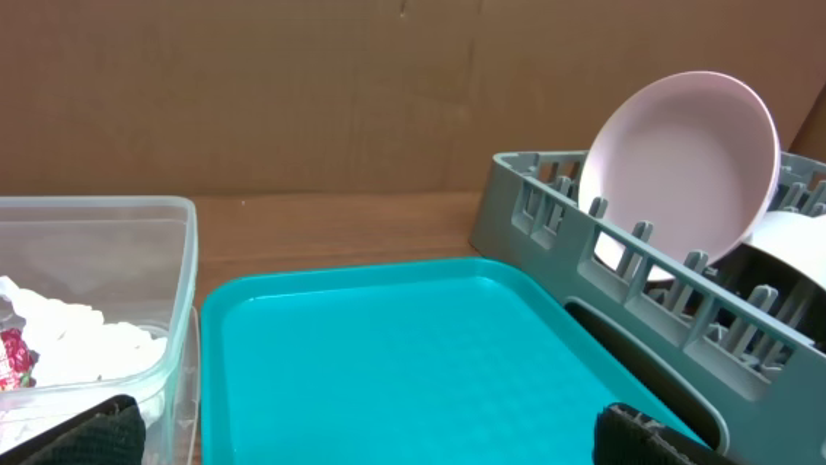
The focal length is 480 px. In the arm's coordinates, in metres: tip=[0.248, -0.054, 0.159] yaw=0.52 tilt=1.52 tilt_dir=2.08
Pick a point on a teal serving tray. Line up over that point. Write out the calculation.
Teal serving tray: pixel (399, 372)
Spot straight below the gripper: below the picture
Error right in the picture: about 0.039 m
Error up in the picture: about 0.193 m
Picture right, in the arm's axes = (cos(yaw), sin(yaw)) = (cos(0.52), sin(0.52)) = (0.868, 0.497)
Picture up, in the arm's axes = (-sin(yaw), cos(yaw)) = (-0.497, 0.868)
Move = error right * picture right + error up * picture up = 0.039 * (0.868, 0.497) + 0.193 * (-0.497, 0.868) = (-0.062, 0.187) m
Goal = tip + move = (0.248, -0.054) + (-0.062, 0.187) = (0.186, 0.133) m
Length of the move = sqrt((-0.062)^2 + 0.187^2) = 0.197 m
Lined up before moving (within 0.02 m)? 0.197 >= 0.02, so no
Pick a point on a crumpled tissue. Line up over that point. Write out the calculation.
Crumpled tissue: pixel (77, 334)
Spot straight below the gripper: below the picture
Error right in the picture: about -0.168 m
Error up in the picture: about 0.162 m
Picture right, in the arm's axes = (cos(yaw), sin(yaw)) = (cos(0.52), sin(0.52)) = (0.868, 0.497)
Picture up, in the arm's axes = (-sin(yaw), cos(yaw)) = (-0.497, 0.868)
Move = error right * picture right + error up * picture up = -0.168 * (0.868, 0.497) + 0.162 * (-0.497, 0.868) = (-0.226, 0.057) m
Goal = tip + move = (0.248, -0.054) + (-0.226, 0.057) = (0.022, 0.003) m
Length of the move = sqrt((-0.226)^2 + 0.057^2) = 0.233 m
Lined up before moving (within 0.02 m)? 0.233 >= 0.02, so no
